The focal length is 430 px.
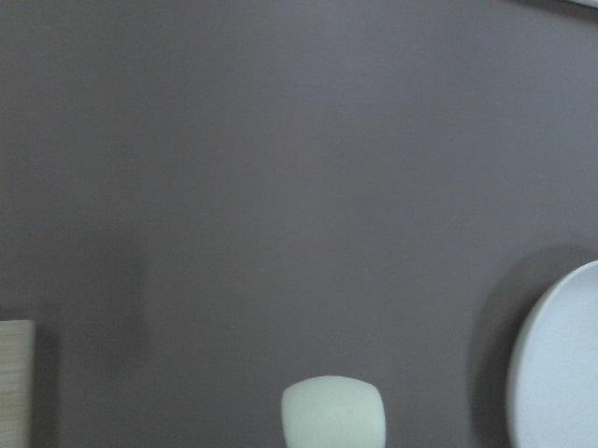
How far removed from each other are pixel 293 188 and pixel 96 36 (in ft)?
0.477

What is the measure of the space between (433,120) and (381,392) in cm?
19.4

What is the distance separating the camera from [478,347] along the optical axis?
0.312 meters

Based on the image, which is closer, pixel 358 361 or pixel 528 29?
pixel 358 361

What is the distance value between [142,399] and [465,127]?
0.286 meters

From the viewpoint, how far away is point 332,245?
28.4 centimetres

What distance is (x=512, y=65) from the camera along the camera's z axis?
1.139 ft

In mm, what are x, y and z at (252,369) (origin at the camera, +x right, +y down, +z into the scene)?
(-28, 85, 260)

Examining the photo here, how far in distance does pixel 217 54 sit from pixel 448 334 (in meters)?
0.244

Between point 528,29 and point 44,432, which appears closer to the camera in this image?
point 44,432

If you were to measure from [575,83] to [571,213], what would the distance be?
4.43 inches

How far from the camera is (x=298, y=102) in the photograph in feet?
0.938

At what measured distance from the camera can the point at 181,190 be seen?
0.845ft

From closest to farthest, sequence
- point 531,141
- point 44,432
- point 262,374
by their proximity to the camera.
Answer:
point 44,432 < point 262,374 < point 531,141

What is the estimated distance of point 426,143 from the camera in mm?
315

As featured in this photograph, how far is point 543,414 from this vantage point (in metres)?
0.318

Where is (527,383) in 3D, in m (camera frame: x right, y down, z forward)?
(0.166, 0.114, 0.316)

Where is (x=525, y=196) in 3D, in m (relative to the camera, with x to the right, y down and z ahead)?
(0.176, -0.024, 0.339)

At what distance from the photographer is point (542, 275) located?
1.104ft

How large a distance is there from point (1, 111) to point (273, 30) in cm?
16.7

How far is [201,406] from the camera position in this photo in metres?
0.249

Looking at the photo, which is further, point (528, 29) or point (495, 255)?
point (528, 29)

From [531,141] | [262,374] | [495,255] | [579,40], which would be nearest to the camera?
[262,374]
